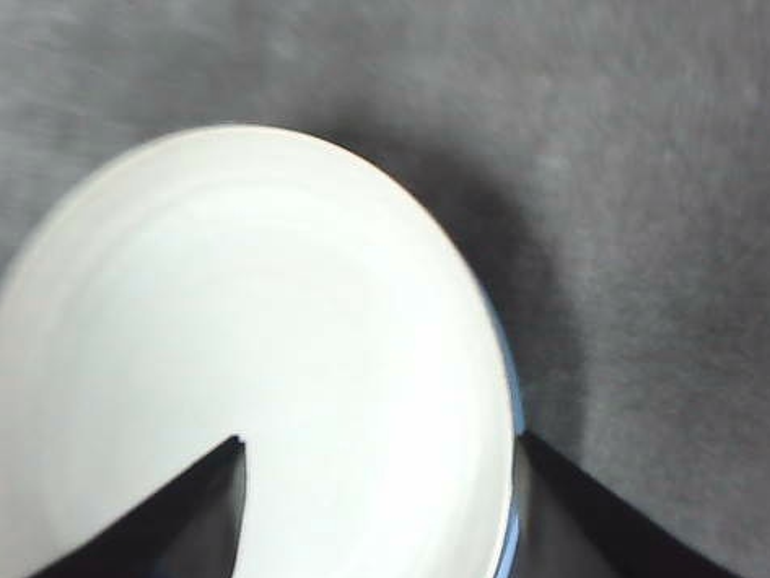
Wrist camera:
- approach-axis distance from the fingertips to the white plate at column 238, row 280: 0.148 metres
- end effector lateral offset to the white plate: left: 0.051 metres
